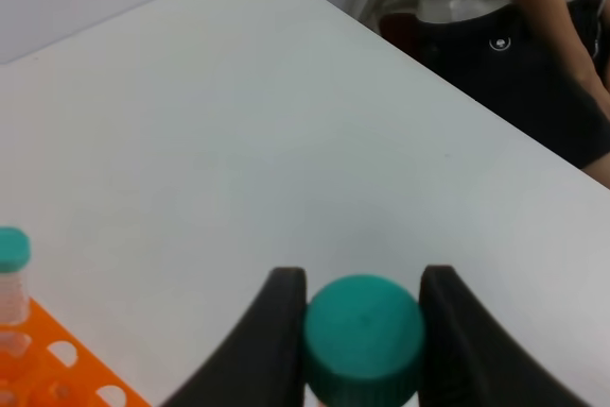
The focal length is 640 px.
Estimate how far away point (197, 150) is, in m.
0.496
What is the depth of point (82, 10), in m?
0.523
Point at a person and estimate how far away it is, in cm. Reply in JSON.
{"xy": [530, 3], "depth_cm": 91.9}
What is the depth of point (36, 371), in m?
0.319
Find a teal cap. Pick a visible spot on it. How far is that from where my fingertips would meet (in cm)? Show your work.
Where the fingertips would meet: at (362, 312), depth ≈ 12.4 cm
Teal cap: at (363, 337), depth ≈ 10.6 cm
Forward = object depth - fingertip depth = 10.6 - 12.4 = -1.8 cm
Right of the fingertips ≈ 0.0 cm
Down from the fingertips ≈ 0.0 cm
Straight-line distance = sqrt(forward^2 + right^2 + down^2) = sqrt((-1.8)^2 + 0.0^2 + 0.0^2) = 1.8 cm
